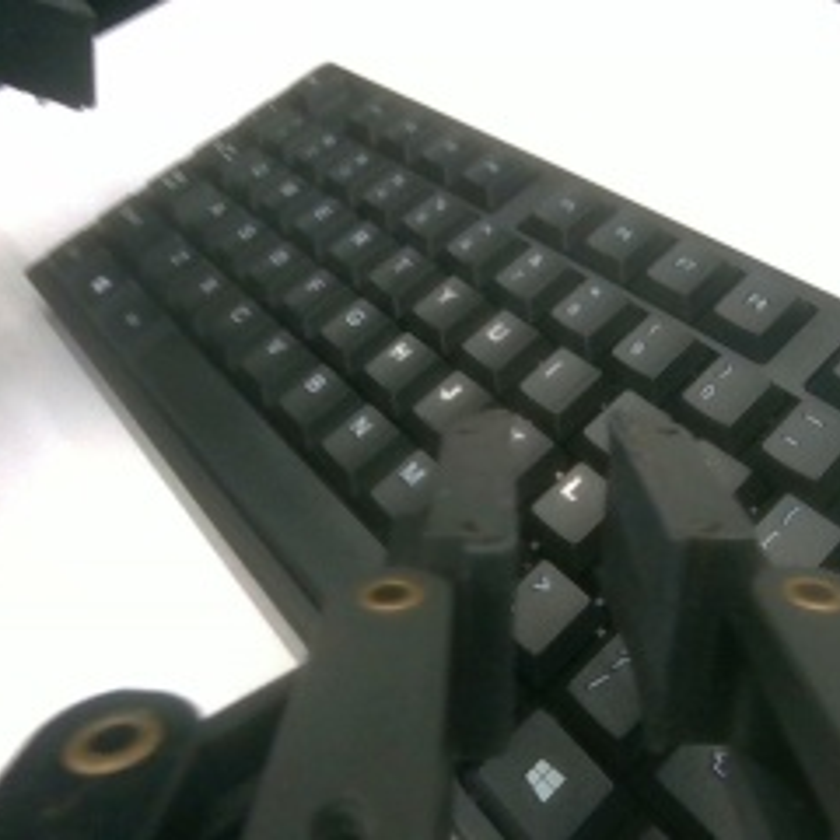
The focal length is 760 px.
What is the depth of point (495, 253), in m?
0.189
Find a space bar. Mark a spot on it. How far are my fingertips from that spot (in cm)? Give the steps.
Where the fingertips would meet: pixel (552, 464), depth ~ 11.2 cm
Space bar: pixel (327, 551), depth ~ 15.2 cm
Ahead = object depth - fingertip depth = 15.2 - 11.2 = 4.0 cm
Right of the fingertips ~ -4.2 cm
Down from the fingertips ~ 2.0 cm
Distance = sqrt(ahead**2 + right**2 + down**2) = sqrt(4.0**2 + (-4.2)**2 + 2.0**2) = 6.1 cm
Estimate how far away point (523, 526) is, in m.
0.149
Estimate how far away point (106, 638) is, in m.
0.173
